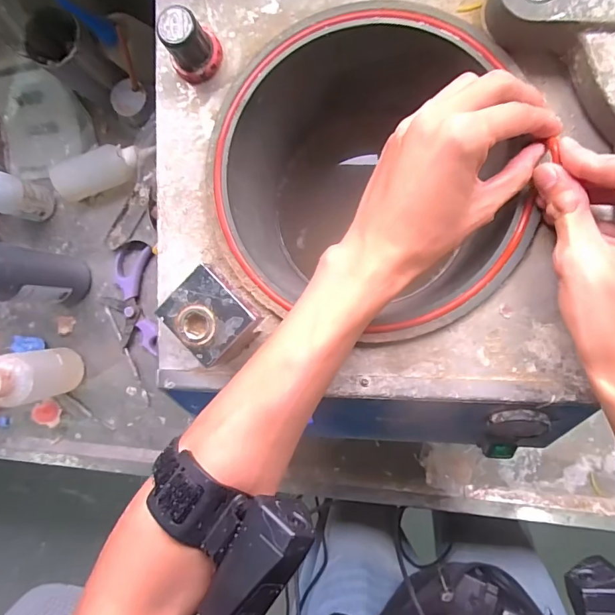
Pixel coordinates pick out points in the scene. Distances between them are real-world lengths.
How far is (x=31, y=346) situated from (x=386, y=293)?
561mm

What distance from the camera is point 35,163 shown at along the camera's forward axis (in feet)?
1.975

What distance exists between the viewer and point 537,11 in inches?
9.42

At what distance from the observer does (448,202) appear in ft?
0.739

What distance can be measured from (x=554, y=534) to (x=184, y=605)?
2.347 feet

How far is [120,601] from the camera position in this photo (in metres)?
0.208

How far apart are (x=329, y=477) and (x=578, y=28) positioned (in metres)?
0.498

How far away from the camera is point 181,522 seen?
0.219 meters

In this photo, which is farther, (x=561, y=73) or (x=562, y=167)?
(x=561, y=73)

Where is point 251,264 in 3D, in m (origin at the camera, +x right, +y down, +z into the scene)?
(-0.040, -0.031, 0.300)

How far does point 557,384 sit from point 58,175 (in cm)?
61.9

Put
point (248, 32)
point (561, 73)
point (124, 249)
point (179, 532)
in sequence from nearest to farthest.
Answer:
point (179, 532), point (561, 73), point (248, 32), point (124, 249)

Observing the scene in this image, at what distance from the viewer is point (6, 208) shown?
0.547m

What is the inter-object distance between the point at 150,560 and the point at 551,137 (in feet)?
1.075

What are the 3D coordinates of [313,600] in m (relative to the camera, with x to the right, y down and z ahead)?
(0.007, 0.358, 0.514)

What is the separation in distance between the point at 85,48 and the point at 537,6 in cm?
47.1

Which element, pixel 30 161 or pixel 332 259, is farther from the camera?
pixel 30 161

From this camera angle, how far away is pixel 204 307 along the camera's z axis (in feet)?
0.844

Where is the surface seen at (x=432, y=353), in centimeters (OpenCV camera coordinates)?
(8.6, 3.2, 28.7)

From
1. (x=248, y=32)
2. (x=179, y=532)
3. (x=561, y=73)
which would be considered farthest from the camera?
(x=248, y=32)

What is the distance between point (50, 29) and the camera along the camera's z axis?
467 mm

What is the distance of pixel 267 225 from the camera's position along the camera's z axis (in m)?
0.389

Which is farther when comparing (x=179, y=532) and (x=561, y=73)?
(x=561, y=73)
